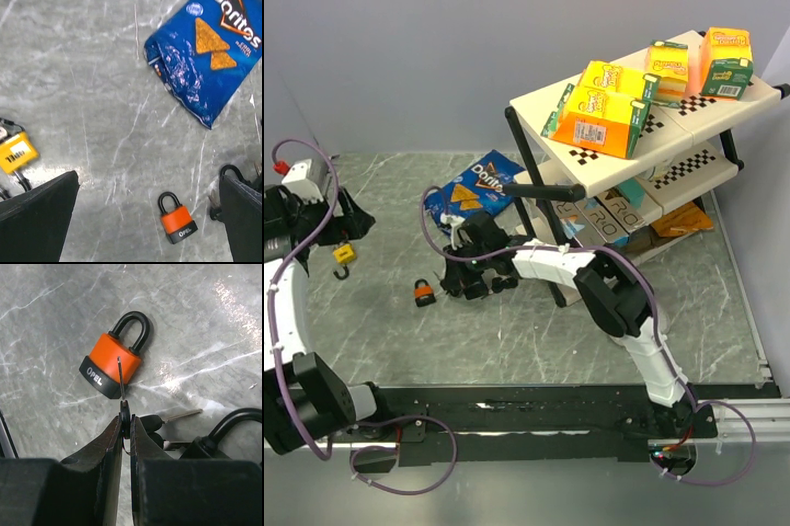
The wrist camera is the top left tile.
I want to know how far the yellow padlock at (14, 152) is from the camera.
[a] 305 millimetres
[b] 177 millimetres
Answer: [a]
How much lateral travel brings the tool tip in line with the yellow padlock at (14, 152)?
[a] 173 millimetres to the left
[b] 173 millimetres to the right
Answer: [a]
